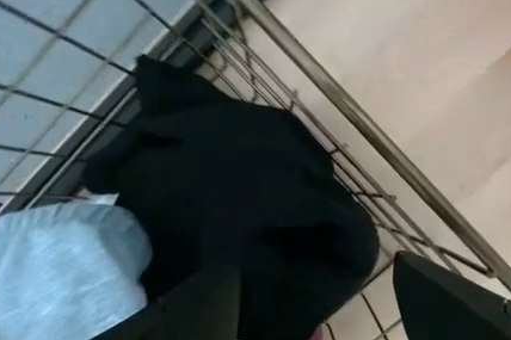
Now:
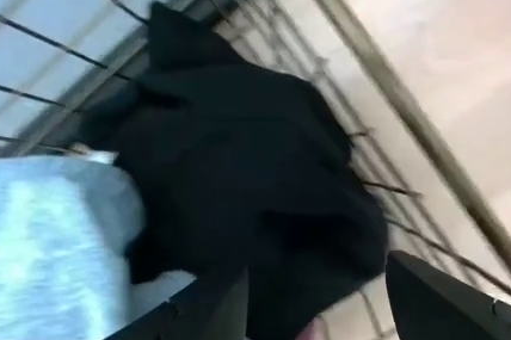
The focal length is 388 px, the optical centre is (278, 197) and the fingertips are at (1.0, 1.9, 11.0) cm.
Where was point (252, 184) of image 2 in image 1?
[244, 206]
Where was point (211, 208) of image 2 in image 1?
[212, 231]
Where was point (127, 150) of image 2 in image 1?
[126, 191]
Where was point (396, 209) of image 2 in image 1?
[380, 212]
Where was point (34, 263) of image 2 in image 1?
[62, 299]
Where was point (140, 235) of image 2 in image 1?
[150, 264]
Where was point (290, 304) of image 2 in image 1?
[294, 308]
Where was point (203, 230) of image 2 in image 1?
[207, 252]
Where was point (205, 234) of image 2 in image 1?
[210, 255]
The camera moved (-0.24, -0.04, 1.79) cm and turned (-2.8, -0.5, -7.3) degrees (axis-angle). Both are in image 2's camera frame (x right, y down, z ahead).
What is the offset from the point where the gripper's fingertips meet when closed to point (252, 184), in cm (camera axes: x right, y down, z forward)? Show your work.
Match in image 1: (244, 206)
Lens distortion: small
Corrected for the turn = (244, 206) rotated by (2.8, 0.5, 7.3) degrees = (248, 183)
Shift in x = 248 - 252 = -4 px, too small to triangulate
Depth by eye ≈ 14.9 cm
Right of the camera = (x - centre x) · depth / focal length = (252 - 278) · 14.9 / 388 = -1.0 cm
Down from the camera = (y - centre y) · depth / focal length = (184 - 197) · 14.9 / 388 = -0.5 cm
From the fingertips = (right, down, depth) - fingertips = (-1.0, -0.5, 14.9) - (1.0, 1.9, 11.0) = (-2.0, -2.4, 3.9) cm
Between the fingers? no
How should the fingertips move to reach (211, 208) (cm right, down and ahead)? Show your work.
Match in image 1: (212, 231)
Lens distortion: small
Corrected for the turn = (212, 231) rotated by (2.8, 0.5, 7.3) degrees = (213, 204)
Shift in y = 204 - 208 = -4 px, too small to triangulate
Depth by eye ≈ 15.1 cm
Right of the camera = (x - centre x) · depth / focal length = (211 - 278) · 15.1 / 388 = -2.6 cm
Down from the camera = (y - centre y) · depth / focal length = (208 - 197) · 15.1 / 388 = 0.4 cm
From the fingertips = (right, down, depth) - fingertips = (-2.6, 0.4, 15.1) - (1.0, 1.9, 11.0) = (-3.6, -1.5, 4.1) cm
Between the fingers? no
